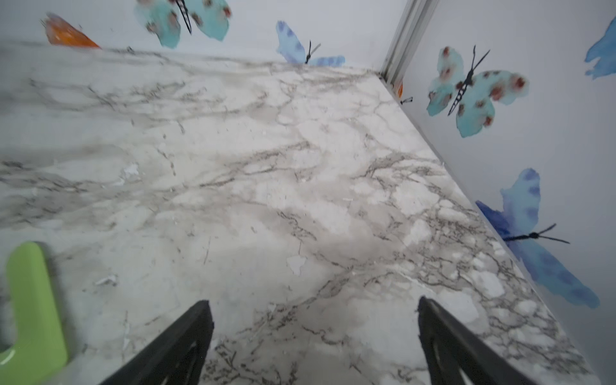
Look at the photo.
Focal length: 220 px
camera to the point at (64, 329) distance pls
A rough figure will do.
12 centimetres
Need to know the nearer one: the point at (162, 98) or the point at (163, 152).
the point at (163, 152)
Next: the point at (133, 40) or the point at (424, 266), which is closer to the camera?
the point at (424, 266)
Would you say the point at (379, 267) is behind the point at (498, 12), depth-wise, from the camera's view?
no
